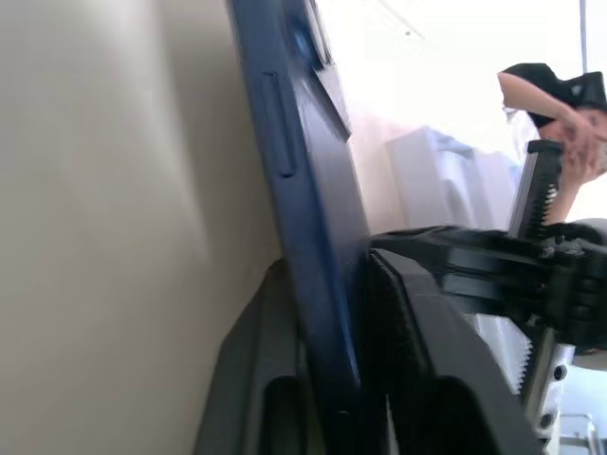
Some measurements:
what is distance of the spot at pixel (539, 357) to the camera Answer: 14.3 cm
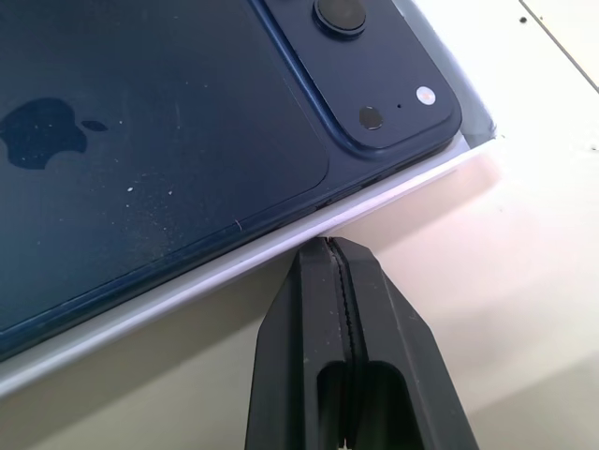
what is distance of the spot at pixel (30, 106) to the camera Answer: 8.1 cm
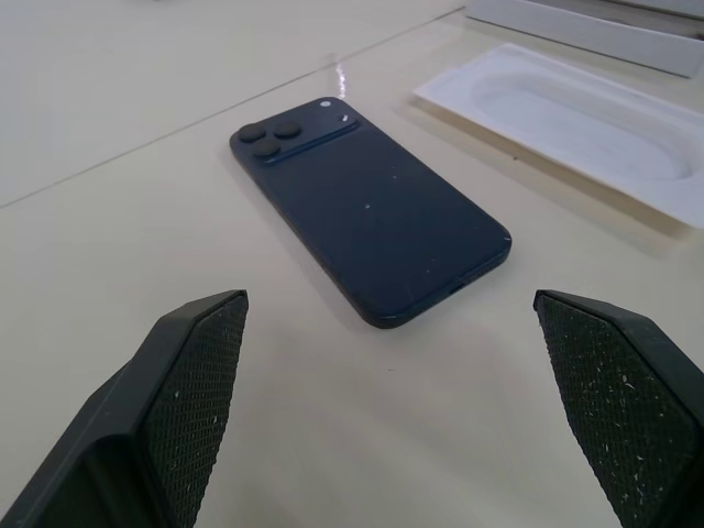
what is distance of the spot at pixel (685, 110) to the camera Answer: 23.5 cm
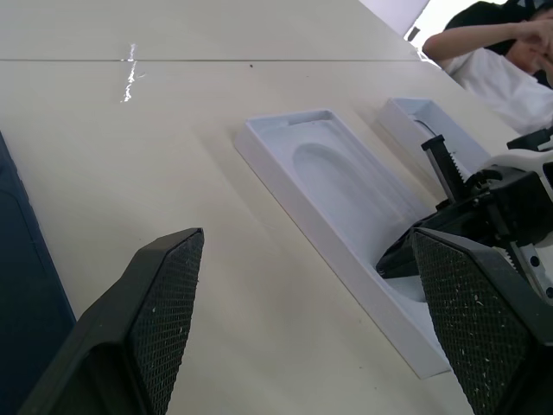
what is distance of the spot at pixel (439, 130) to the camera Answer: 38.6 cm
